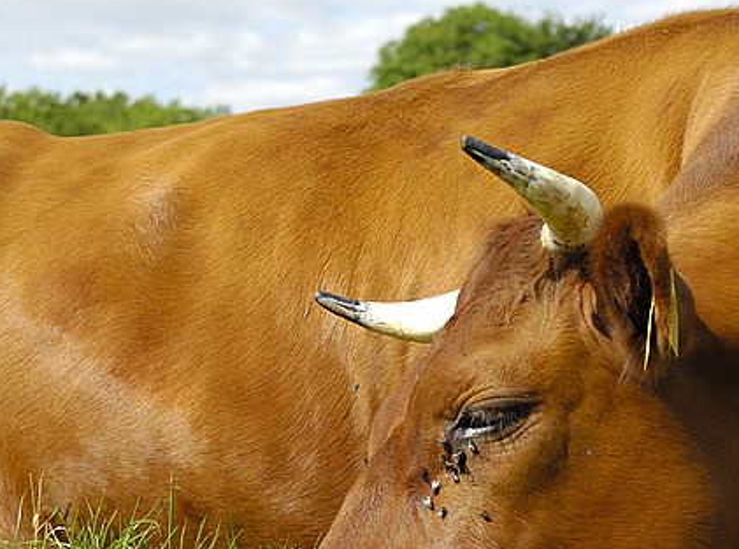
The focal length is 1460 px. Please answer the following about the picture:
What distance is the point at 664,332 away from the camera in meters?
3.22

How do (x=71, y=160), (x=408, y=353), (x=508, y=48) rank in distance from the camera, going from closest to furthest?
(x=408, y=353) → (x=71, y=160) → (x=508, y=48)

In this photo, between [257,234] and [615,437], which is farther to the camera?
[257,234]

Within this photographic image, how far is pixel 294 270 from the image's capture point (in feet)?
16.2

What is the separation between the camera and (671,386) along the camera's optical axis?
3.31m

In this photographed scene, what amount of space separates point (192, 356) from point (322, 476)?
646mm

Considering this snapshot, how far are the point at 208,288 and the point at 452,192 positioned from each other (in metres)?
0.92

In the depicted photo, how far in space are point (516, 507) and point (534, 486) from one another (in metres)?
0.06

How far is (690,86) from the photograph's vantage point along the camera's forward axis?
4.65 m

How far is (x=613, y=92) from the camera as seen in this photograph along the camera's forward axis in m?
4.85

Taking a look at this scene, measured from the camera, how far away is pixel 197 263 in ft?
16.9

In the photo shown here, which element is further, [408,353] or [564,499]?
[408,353]

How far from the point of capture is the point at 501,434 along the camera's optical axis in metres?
3.28

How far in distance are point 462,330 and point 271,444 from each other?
1451 mm

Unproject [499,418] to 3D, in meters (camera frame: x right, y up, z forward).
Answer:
(0.29, -0.33, 3.29)

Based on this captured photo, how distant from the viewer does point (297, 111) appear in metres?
5.69

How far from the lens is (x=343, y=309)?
3685 millimetres

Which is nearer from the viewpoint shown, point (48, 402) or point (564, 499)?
point (564, 499)

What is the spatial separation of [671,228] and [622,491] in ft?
2.84

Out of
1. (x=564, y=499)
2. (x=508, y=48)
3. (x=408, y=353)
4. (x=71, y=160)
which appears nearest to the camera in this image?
(x=564, y=499)

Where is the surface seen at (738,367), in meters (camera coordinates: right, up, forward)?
(0.86, -0.22, 3.41)

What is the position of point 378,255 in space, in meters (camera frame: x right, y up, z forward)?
(0.03, 0.06, 4.87)

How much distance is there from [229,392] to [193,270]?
545 millimetres
